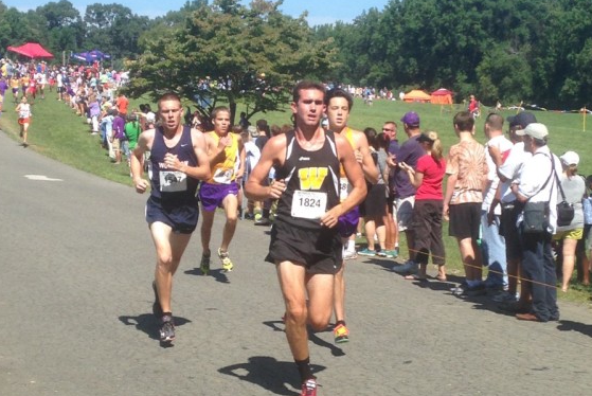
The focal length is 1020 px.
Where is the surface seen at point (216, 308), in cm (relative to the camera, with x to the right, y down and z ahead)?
(-79, 110, 1011)

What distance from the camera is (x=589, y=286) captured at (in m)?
12.9

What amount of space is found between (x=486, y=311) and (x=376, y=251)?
4.71 metres

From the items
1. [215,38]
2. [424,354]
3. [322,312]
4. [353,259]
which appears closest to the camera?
[322,312]

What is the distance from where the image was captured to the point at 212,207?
12.4 m

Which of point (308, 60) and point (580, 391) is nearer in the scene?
point (580, 391)

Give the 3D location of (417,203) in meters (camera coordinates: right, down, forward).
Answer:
(1.51, 0.07, 12.61)

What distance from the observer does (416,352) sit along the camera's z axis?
8.46 metres

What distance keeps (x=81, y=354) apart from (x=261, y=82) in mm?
26904

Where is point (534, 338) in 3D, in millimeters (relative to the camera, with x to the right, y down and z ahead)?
(2159, 1271, 9233)

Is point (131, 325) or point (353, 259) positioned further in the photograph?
point (353, 259)

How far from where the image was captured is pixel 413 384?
291 inches

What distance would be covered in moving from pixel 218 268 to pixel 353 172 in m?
6.13

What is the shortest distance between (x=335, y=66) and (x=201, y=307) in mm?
27196

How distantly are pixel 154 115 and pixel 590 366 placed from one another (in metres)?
19.6

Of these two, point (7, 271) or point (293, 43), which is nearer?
point (7, 271)

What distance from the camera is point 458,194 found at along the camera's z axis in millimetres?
11753

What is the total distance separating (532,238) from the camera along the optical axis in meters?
10.1

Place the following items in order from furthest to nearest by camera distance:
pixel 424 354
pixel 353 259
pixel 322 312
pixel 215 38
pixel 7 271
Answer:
pixel 215 38 > pixel 353 259 > pixel 7 271 > pixel 424 354 > pixel 322 312

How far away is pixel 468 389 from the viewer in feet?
23.9

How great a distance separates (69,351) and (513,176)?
4.64 meters

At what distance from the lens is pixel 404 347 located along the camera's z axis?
861 cm

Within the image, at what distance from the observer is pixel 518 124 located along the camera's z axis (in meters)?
10.8
